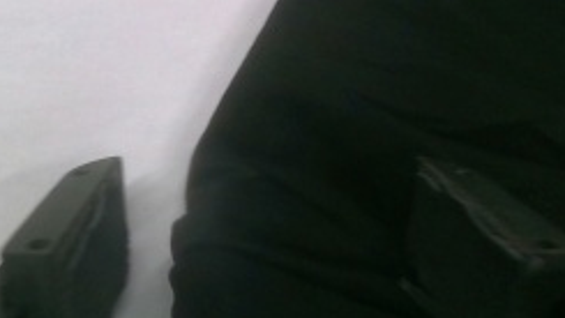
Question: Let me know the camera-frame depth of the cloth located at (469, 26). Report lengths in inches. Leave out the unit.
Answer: 5.4

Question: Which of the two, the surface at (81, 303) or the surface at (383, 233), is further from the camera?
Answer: surface at (383, 233)

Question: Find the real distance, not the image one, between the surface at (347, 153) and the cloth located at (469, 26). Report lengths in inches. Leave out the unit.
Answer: 2.2

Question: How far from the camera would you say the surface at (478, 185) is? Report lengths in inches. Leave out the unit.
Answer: 3.4

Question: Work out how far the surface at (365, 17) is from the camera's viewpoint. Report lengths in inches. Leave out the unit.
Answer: 5.1

